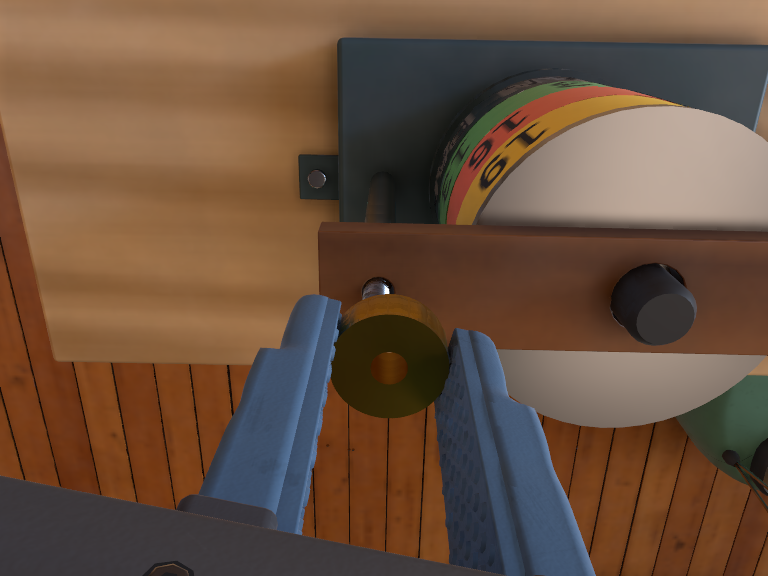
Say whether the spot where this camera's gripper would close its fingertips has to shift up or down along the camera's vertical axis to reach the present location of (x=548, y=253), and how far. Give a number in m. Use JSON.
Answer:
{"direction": "up", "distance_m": 0.025}

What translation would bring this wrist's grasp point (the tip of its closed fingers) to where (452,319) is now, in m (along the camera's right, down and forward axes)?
(0.020, -0.005, 0.037)

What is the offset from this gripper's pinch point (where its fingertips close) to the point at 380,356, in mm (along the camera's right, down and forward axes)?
(-2, 2, 2)

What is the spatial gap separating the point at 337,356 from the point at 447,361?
0.03 m

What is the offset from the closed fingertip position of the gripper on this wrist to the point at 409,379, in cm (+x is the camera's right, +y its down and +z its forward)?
(0.5, 0.7, -0.9)

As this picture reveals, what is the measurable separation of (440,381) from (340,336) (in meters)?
0.03

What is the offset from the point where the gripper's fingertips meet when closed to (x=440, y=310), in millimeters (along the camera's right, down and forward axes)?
(16, -8, 35)

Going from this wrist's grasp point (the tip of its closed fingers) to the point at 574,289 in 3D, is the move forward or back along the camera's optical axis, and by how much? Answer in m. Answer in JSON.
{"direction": "forward", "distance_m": 0.032}

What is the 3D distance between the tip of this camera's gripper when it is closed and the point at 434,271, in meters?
0.04

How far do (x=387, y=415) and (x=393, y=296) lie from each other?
29mm

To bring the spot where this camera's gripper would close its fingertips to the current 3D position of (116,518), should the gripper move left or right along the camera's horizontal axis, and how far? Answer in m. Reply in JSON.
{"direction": "left", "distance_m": 0.027}

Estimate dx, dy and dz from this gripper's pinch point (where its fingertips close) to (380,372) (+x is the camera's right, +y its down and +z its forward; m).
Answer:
(-0.002, 0.006, -0.005)

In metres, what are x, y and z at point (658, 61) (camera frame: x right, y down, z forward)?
(0.131, -0.108, 0.292)

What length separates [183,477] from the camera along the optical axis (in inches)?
58.45

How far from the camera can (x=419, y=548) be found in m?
1.57

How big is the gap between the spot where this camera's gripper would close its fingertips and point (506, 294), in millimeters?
51

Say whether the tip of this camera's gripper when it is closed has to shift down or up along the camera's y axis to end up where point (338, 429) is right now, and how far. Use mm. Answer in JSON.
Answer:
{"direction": "down", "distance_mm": 316}

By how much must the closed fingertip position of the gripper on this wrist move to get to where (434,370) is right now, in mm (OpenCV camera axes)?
(11, 4, -10)

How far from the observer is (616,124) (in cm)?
17.5

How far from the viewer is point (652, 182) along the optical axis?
0.595ft
